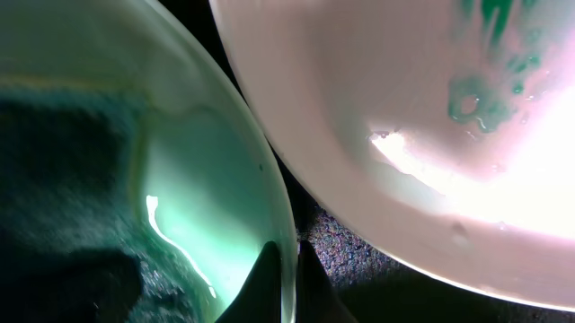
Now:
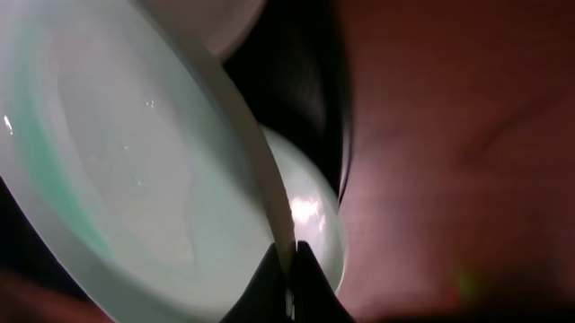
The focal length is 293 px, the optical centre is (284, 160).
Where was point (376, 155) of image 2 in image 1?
out of view
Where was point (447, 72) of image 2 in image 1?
out of view
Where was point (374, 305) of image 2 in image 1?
out of view
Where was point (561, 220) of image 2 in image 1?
out of view
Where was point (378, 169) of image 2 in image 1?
out of view
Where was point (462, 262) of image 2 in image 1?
out of view
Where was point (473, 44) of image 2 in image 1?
out of view
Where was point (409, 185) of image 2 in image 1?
out of view
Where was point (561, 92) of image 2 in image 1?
out of view
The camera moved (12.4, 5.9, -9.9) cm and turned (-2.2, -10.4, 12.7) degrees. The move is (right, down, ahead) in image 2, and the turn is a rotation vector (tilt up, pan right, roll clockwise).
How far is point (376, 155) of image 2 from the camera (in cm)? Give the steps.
Match in image 1: out of view, so can't triangulate
Depth ~ 19.9 cm
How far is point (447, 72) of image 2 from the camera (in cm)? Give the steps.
Match in image 1: out of view, so can't triangulate
Depth ~ 17.2 cm
